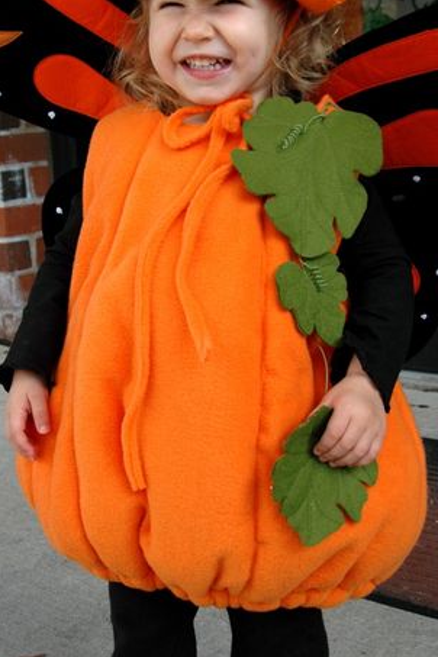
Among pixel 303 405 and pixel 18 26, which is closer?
pixel 303 405

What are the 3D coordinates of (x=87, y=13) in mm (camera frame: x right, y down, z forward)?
(-219, -526, 1778)

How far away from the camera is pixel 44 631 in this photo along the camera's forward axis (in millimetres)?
2192

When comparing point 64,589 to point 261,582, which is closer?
point 261,582

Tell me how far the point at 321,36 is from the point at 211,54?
197 mm

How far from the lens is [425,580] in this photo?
230 cm

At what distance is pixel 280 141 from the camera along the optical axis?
57.1 inches

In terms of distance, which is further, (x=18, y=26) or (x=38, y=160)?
(x=38, y=160)

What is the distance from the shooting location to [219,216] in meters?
1.45

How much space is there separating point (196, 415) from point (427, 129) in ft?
1.97

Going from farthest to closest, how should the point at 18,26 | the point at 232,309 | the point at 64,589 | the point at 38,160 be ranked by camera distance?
1. the point at 38,160
2. the point at 64,589
3. the point at 18,26
4. the point at 232,309

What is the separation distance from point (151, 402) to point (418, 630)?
96 cm

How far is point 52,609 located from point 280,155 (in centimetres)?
124

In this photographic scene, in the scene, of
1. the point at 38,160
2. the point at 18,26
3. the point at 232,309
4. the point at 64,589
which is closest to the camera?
the point at 232,309

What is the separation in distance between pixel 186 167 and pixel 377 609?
112 centimetres

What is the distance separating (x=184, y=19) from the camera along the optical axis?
4.82 ft

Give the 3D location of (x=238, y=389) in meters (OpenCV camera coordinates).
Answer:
(0.03, 0.08, 1.41)

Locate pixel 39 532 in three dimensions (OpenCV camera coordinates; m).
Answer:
(-0.43, 0.49, 2.62)

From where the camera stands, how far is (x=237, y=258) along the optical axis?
143 cm

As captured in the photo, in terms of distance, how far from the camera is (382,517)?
1.51m

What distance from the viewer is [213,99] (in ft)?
4.90

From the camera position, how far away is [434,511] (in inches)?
102

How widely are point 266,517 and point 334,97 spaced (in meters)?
0.67
